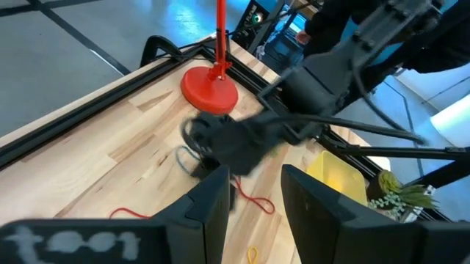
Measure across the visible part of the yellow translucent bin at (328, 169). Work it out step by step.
Physical size ≈ 14.0 cm
Opposite edges: (314, 160), (365, 190)
Size in pixels = √((365 - 314)² + (190 - 160)²) = 59 px
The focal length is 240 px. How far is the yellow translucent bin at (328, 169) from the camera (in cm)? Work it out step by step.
Depth = focal length × physical size / size in pixels = 240 × 14.0 / 59 = 56.9 cm
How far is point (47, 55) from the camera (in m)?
1.461
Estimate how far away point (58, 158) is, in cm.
36.0
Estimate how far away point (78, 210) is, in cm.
33.3
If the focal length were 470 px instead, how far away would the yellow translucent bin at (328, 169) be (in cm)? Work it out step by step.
Depth = focal length × physical size / size in pixels = 470 × 14.0 / 59 = 111.5 cm
